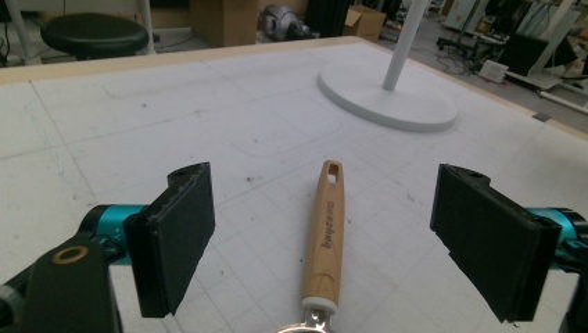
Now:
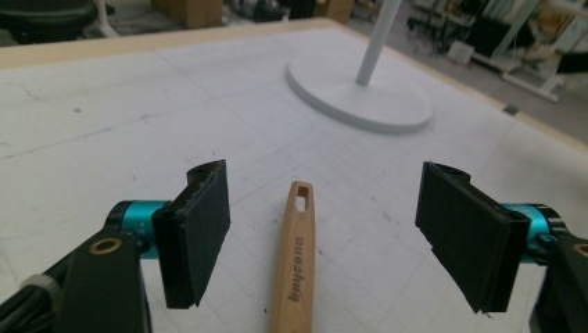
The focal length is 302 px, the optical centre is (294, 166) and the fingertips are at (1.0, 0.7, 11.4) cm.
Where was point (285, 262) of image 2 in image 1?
[318, 220]
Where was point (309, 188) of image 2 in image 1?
[340, 166]
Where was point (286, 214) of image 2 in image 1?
[319, 186]
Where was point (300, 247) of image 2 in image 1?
[331, 209]
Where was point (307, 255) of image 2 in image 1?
[337, 217]
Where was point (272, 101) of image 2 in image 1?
[305, 103]
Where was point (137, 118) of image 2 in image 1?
[192, 112]
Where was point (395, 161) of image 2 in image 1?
[420, 154]
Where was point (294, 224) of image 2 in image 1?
[326, 191]
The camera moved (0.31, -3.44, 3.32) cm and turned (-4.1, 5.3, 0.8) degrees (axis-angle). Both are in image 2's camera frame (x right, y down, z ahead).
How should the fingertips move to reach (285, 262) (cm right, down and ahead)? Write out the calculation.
Match in image 1: (318, 220)
Lens distortion: small
With the camera's turn undone = (318, 220) rotated by (4.1, -5.3, -0.8) degrees = (290, 198)
Shift in y = 198 - 262 = -64 px
Pixels from centre = 198 - 166 = 32 px
Depth = (focal length * move down - pixels from centre * move ahead) / shift = (302 * (-3.44) - 32 * 3.32) / (-64) = (-1038.88 - 106.24) / (-64) = -1145.12 / (-64) = 17.9 cm
Right of the camera = (x - centre x) * depth / focal length = (285 - 294) * 17.9 / 302 = -0.5 cm
Down from the camera = (y - centre y) * depth / focal length = (262 - 166) * 17.9 / 302 = 5.7 cm
Offset = (right, down, depth) - fingertips = (-0.5, 5.7, 17.9) - (1.0, 0.7, 11.4) = (-1.5, 5.0, 6.5) cm
Would the fingertips close on that exact spot? no
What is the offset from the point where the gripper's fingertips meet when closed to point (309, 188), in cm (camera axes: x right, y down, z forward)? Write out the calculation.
Match in image 1: (340, 166)
Lens distortion: small
With the camera's turn undone = (340, 166) rotated by (4.1, -5.3, -0.8) degrees = (312, 144)
Shift in y = 144 - 188 = -44 px
Pixels from centre = 144 - 166 = -22 px
Depth = (focal length * move down - pixels from centre * move ahead) / shift = (302 * (-3.44) - (-22) * 3.32) / (-44) = (-1038.88 - (-73.04)) / (-44) = -965.84 / (-44) = 22.0 cm
Right of the camera = (x - centre x) * depth / focal length = (309 - 294) * 22.0 / 302 = 1.1 cm
Down from the camera = (y - centre y) * depth / focal length = (188 - 166) * 22.0 / 302 = 1.6 cm
Offset = (right, down, depth) - fingertips = (1.1, 1.6, 22.0) - (1.0, 0.7, 11.4) = (0.1, 0.9, 10.6) cm
Would the fingertips close on that exact spot? no
